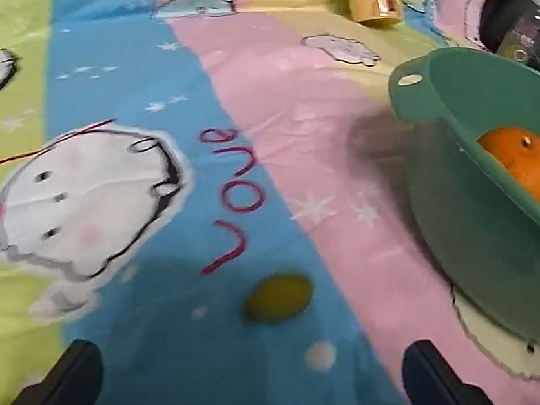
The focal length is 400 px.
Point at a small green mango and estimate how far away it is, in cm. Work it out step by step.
Position in the image: (283, 296)
Opposite edges: (247, 298), (311, 298)
Span in pixels = 311 - 247 = 64 px
Physical span ≈ 2.6 cm
Depth = focal length · physical span / span in pixels = 400 · 2.6 / 64 = 16.2 cm
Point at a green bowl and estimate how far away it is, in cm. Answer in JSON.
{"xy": [534, 275], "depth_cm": 13.0}
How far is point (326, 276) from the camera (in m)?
0.175
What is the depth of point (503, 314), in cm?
15.7
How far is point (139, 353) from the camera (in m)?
0.137
